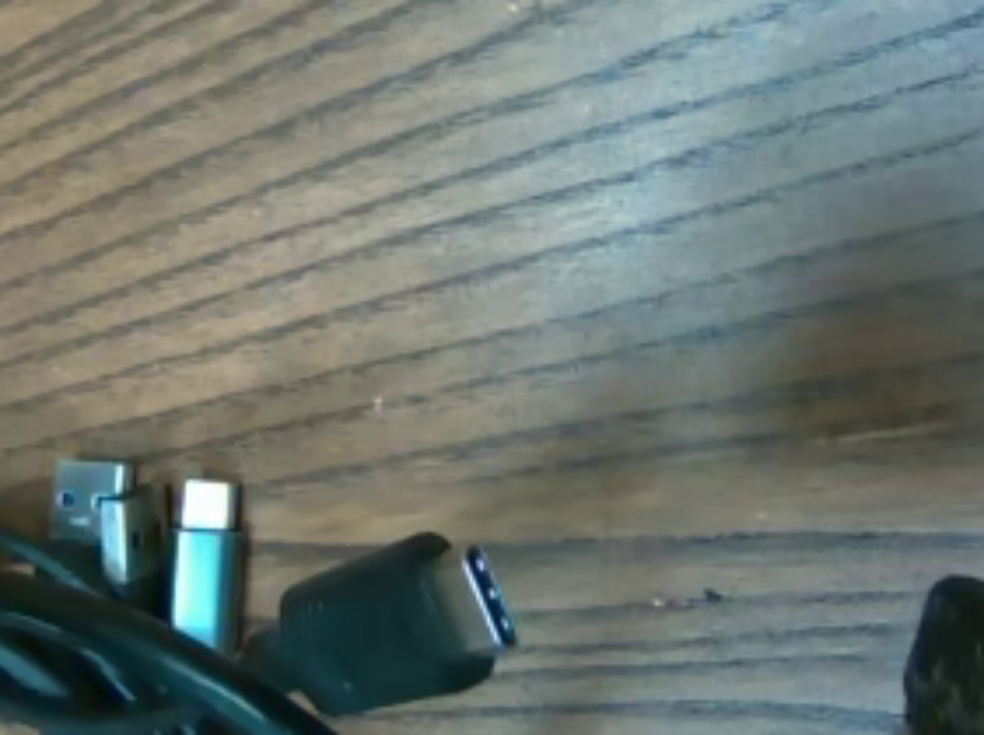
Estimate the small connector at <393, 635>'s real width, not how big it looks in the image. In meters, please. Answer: Looks like 0.012 meters.
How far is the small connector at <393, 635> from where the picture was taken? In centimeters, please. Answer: I'd say 9.5 centimeters.
